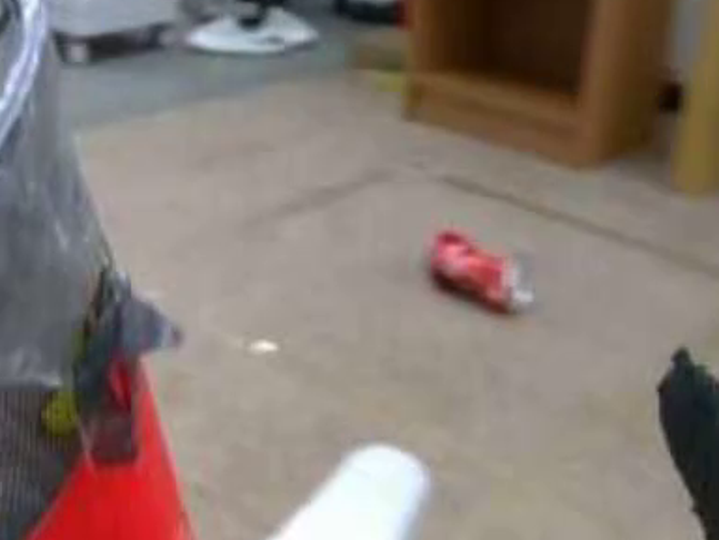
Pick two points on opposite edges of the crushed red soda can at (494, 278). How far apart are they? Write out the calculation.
Actual size: about 13.7 cm
Endpoints: (430, 251), (534, 295)
Size in pixels = sqrt((534 - 430)^2 + (295 - 251)^2) = 113 px
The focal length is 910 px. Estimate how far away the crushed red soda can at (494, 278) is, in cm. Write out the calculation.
Distance = focal length * actual size / size in pixels = 910 * 13.7 / 113 = 110.3 cm
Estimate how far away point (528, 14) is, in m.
1.880
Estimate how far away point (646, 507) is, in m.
0.833
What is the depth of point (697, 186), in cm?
154.8
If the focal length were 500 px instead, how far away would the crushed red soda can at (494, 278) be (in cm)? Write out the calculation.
Distance = focal length * actual size / size in pixels = 500 * 13.7 / 113 = 60.6 cm
